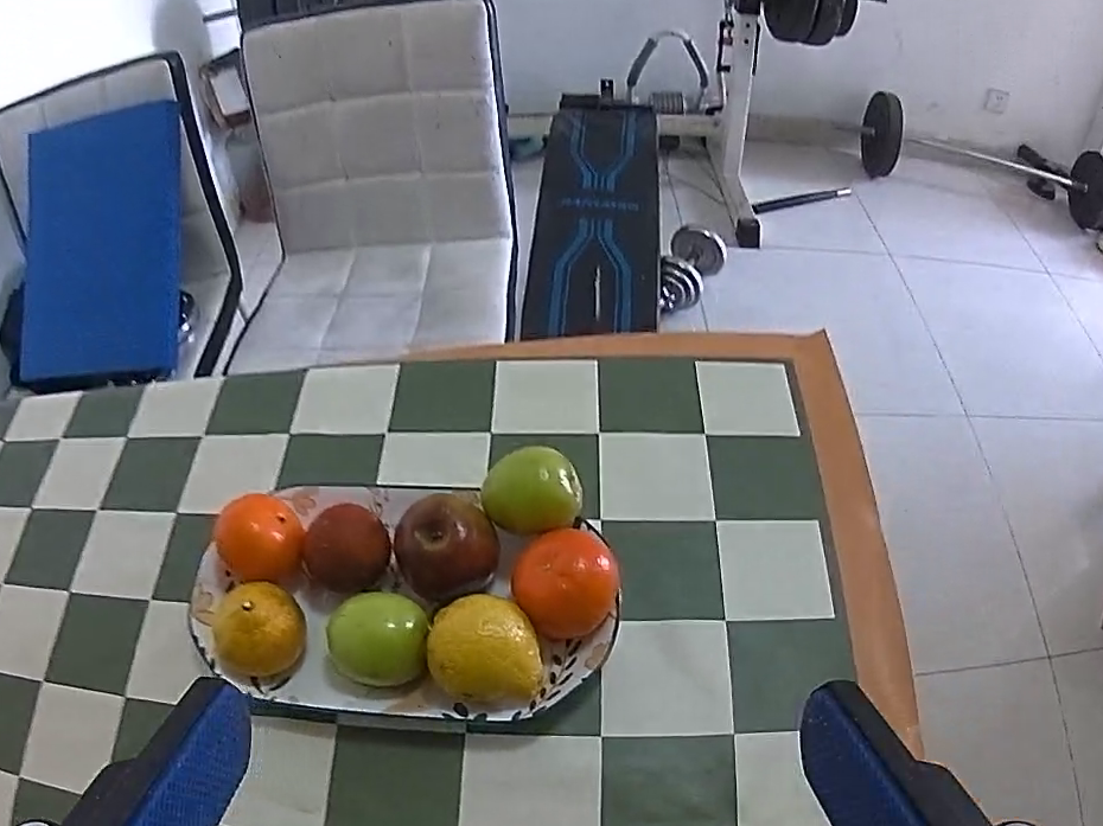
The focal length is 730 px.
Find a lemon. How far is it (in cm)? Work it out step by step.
Pixel: (484, 654)
Edges: (427, 651), (537, 644)
Size in the image = √((537 − 427)² + (651 − 644)²) = 110 px
Physical size ≈ 5.9 cm
Distance from the camera = focal length × physical size ÷ size in the image = 730 × 5.9 ÷ 110 = 39.2 cm
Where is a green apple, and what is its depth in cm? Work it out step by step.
Pixel: (380, 633)
Edges: (377, 591), (377, 686)
Size in the image = 686 − 591 = 95 px
Physical size ≈ 5.4 cm
Distance from the camera = focal length × physical size ÷ size in the image = 730 × 5.4 ÷ 95 = 41.5 cm
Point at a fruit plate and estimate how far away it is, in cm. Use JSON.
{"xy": [313, 686], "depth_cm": 42.0}
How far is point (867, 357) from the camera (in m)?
1.548
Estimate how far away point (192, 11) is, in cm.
154.9
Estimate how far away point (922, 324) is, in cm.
161.2
